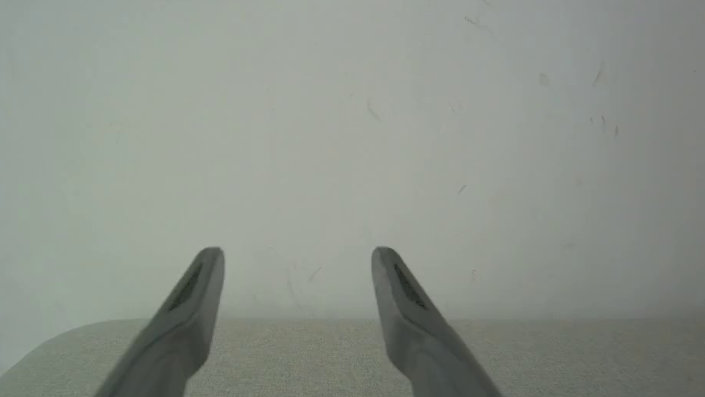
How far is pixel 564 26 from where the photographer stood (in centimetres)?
44.9

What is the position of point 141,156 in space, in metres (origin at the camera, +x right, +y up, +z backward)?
(-0.288, 0.058, -0.492)

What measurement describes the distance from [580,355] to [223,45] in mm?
489

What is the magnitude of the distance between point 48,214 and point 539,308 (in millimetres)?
736

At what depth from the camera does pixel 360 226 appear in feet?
1.738

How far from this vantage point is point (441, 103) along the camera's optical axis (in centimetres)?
47.6

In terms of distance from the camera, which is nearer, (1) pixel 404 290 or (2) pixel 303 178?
(1) pixel 404 290

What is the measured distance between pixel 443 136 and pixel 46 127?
53.1 centimetres

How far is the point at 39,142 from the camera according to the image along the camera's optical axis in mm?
482

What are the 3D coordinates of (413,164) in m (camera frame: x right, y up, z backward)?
(0.076, 0.044, -0.501)

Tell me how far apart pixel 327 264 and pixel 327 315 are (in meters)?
0.087

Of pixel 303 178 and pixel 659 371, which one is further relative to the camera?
pixel 303 178

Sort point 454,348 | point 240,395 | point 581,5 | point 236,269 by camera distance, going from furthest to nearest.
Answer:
point 236,269 > point 581,5 > point 240,395 > point 454,348

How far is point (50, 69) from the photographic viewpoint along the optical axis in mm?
451

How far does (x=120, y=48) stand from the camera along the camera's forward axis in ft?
1.464

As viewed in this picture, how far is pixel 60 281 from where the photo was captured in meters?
0.555

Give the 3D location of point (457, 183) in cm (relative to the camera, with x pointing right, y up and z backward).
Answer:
(13.4, 1.9, -51.0)

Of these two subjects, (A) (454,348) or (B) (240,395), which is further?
(B) (240,395)

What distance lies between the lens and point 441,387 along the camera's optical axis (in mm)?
65

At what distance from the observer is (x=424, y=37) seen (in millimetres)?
452

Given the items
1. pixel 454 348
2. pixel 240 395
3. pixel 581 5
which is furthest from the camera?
pixel 581 5

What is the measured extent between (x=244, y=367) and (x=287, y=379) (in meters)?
0.048

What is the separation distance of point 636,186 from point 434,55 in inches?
12.14
